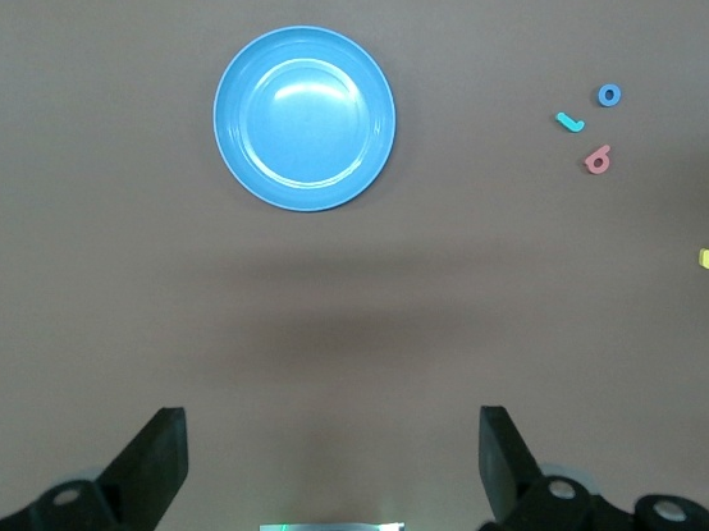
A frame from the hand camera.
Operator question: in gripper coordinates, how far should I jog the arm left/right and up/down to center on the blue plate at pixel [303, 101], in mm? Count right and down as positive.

[-60, -170]

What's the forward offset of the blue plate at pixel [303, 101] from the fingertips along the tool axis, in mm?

408

